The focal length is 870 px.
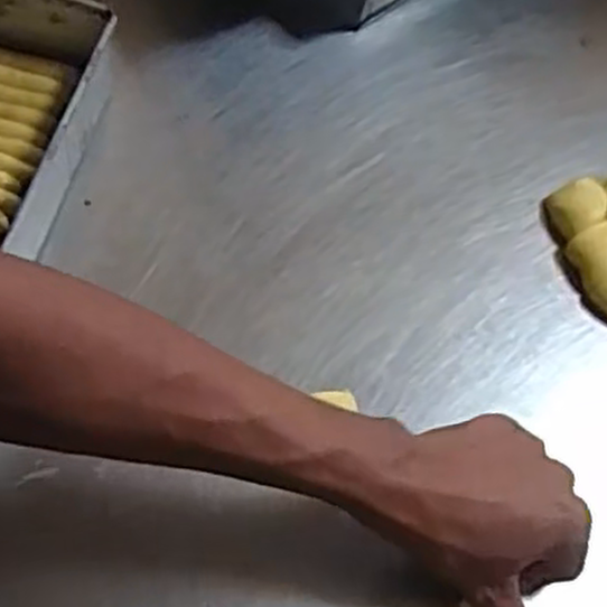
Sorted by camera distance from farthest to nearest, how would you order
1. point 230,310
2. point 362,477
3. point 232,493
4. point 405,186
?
point 405,186, point 230,310, point 232,493, point 362,477

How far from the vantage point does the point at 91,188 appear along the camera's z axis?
0.561 m

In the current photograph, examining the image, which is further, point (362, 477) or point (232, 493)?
point (232, 493)

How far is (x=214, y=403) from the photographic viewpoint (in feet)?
1.222

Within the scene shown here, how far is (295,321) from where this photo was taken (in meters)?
0.548

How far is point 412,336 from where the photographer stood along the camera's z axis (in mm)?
553

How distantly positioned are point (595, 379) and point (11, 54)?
0.432m

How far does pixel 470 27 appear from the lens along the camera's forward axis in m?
0.695

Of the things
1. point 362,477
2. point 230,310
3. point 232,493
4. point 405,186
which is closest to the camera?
point 362,477

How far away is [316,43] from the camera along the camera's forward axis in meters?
0.661

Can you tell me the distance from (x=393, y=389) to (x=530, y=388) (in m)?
0.083

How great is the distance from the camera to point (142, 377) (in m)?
0.355

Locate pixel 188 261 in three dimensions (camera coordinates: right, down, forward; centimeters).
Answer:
(-7.4, -2.6, 55.6)

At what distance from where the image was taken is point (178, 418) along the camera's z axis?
1.195ft

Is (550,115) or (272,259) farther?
(550,115)

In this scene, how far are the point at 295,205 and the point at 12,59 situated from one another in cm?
21.6

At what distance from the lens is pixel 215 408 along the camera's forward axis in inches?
14.66

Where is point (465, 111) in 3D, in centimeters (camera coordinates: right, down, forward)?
(10.9, -13.1, 65.3)

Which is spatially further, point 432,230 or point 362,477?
point 432,230

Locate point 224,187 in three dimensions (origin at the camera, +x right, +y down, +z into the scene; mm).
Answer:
(-54, -76, 588)

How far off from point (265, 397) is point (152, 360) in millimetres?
58

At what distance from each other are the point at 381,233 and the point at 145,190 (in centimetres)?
15.7
